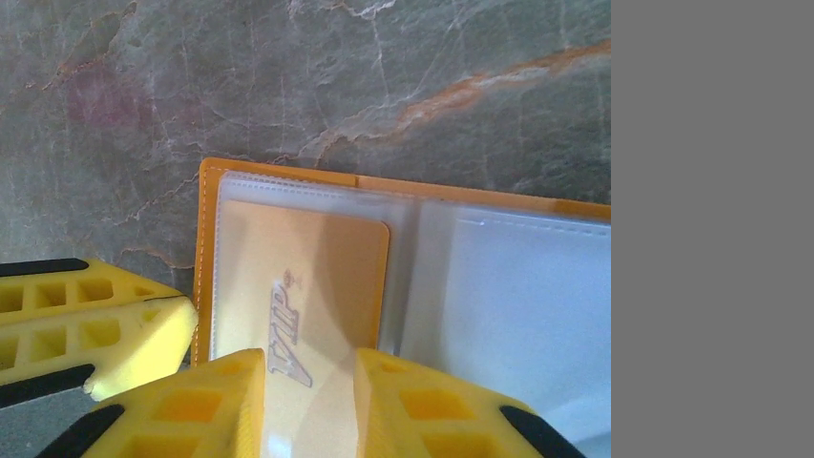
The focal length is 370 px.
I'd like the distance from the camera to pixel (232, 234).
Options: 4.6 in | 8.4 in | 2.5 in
4.6 in
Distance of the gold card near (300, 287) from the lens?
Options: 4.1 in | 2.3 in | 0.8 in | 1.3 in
4.1 in
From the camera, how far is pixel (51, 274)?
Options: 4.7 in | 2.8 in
4.7 in
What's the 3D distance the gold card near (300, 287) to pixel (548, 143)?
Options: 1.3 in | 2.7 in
2.7 in
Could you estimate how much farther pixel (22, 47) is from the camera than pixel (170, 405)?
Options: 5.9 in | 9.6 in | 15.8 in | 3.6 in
5.9 in
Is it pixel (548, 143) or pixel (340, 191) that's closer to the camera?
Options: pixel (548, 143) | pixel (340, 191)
pixel (548, 143)
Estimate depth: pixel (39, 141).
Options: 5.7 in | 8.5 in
8.5 in
